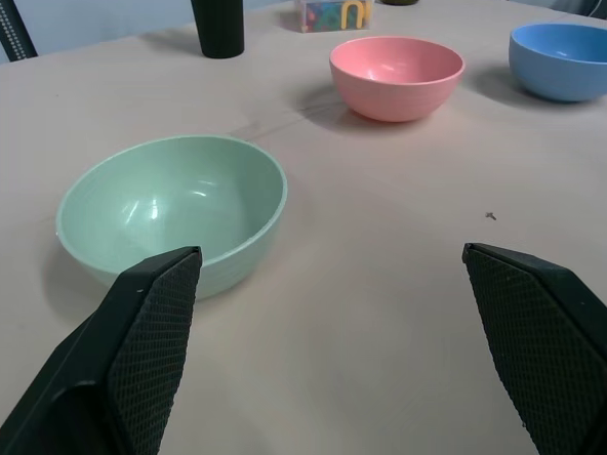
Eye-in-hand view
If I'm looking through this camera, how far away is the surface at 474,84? approximately 48.1cm
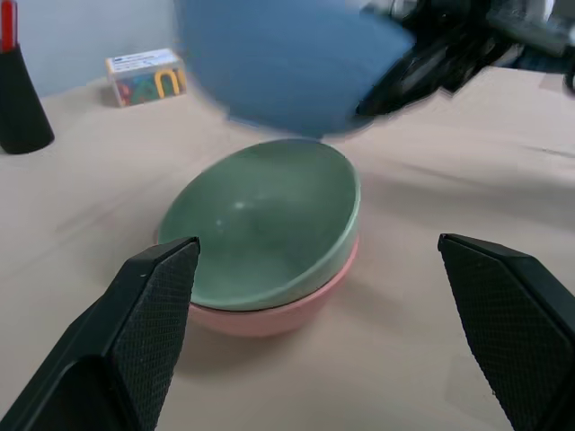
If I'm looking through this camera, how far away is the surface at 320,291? approximately 19.0cm
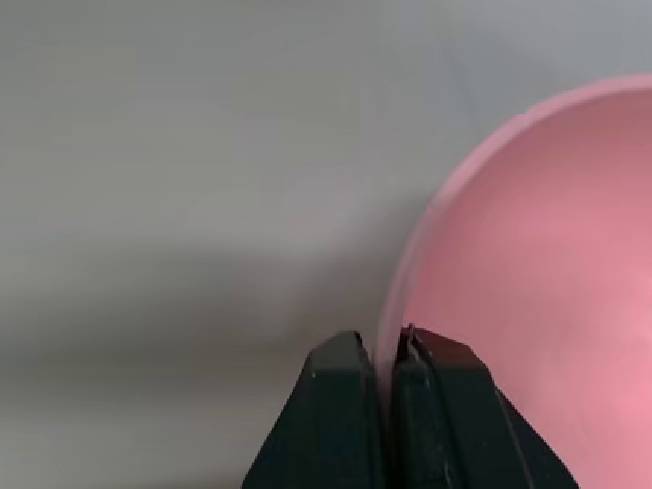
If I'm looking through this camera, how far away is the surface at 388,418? approximately 7.7cm
